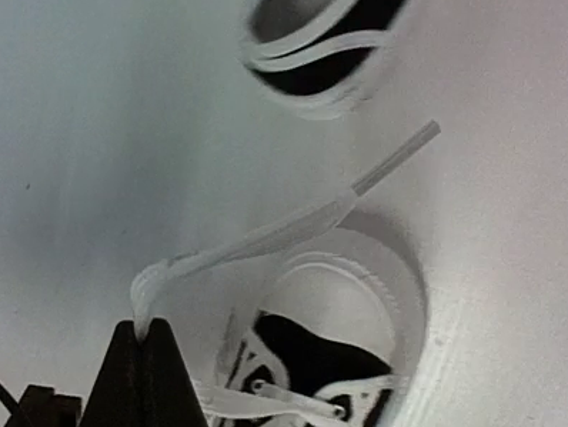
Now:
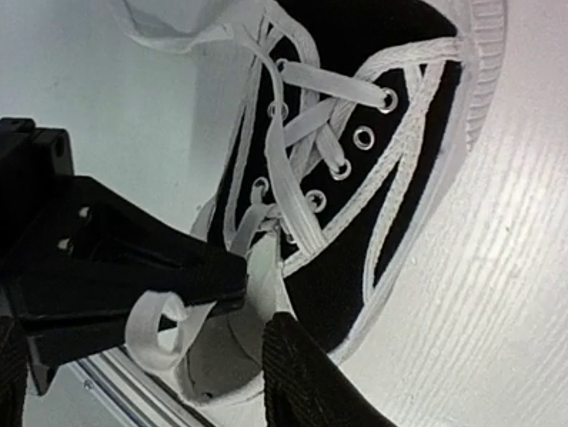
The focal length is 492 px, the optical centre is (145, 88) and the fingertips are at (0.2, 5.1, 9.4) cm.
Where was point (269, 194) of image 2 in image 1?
out of view
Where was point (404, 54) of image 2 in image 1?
[351, 386]
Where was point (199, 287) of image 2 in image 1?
out of view
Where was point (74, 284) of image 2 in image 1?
out of view
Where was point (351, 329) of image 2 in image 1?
out of view
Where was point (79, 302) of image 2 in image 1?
out of view
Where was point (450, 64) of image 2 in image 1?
[383, 392]
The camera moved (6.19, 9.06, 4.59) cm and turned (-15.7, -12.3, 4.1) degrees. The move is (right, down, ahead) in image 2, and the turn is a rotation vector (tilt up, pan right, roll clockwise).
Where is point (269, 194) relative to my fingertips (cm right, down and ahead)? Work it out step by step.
Same point in image 1: out of view, so can't triangulate
Depth ≈ 17.3 cm
Right of the camera ≈ 4.5 cm
Down from the camera ≈ 3.9 cm
Offset = (right, down, depth) - fingertips = (4.5, 3.9, 17.3) - (0.2, 5.1, 9.4) = (4.3, -1.2, 7.9) cm
Would the fingertips close on that exact spot? no
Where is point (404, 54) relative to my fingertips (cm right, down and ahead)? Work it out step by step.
Same point in image 1: (351, 386)
Lens distortion: too large to triangulate
Depth ≈ 14.7 cm
Right of the camera ≈ 8.5 cm
Down from the camera ≈ -1.1 cm
Offset = (right, down, depth) - fingertips = (8.5, -1.1, 14.7) - (0.2, 5.1, 9.4) = (8.3, -6.2, 5.3) cm
Would the fingertips close on that exact spot? no
